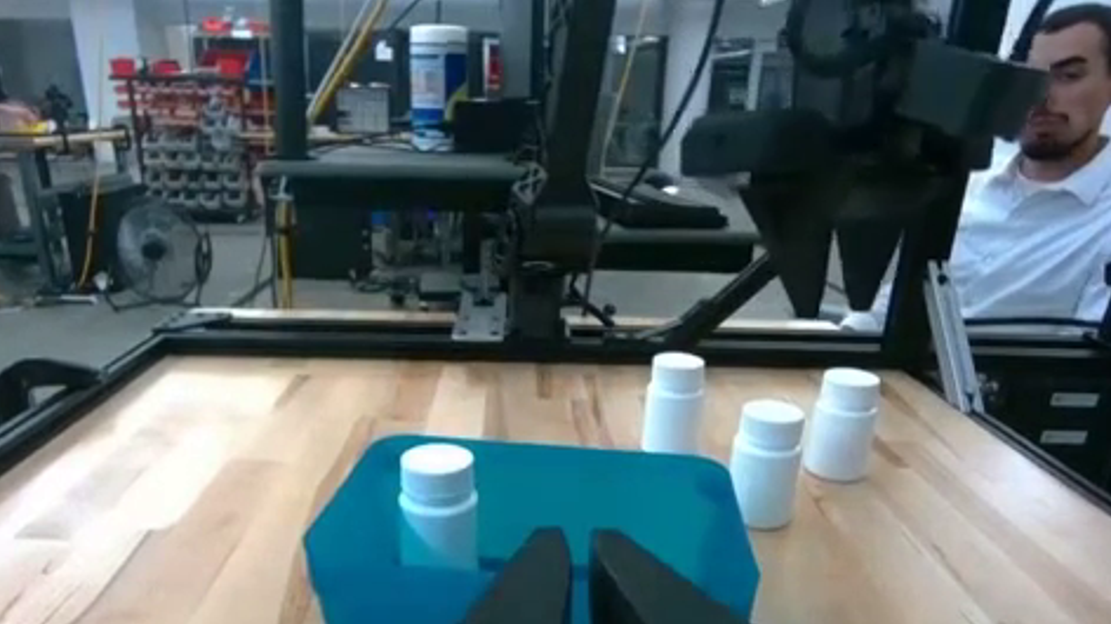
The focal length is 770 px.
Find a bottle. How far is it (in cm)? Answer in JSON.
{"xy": [438, 493], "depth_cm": 37.2}
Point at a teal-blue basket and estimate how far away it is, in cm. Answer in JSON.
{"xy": [584, 490], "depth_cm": 42.1}
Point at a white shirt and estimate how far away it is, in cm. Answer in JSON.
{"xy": [1046, 231], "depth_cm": 112.2}
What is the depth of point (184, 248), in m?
3.441
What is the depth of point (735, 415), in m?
0.684
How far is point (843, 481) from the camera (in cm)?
55.0
